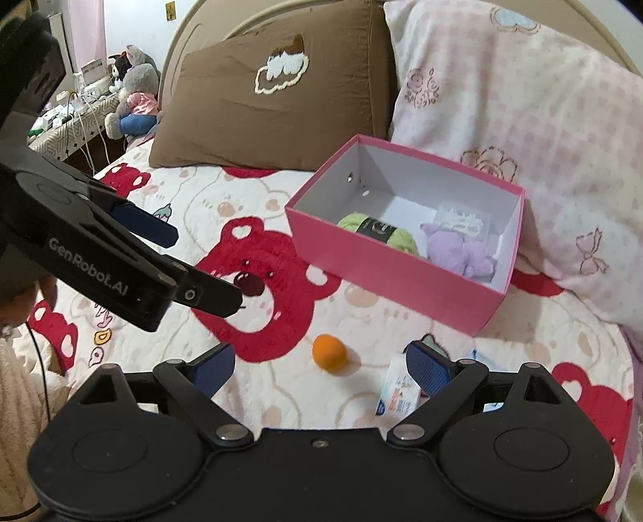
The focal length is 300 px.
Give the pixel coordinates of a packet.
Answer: x=398, y=392
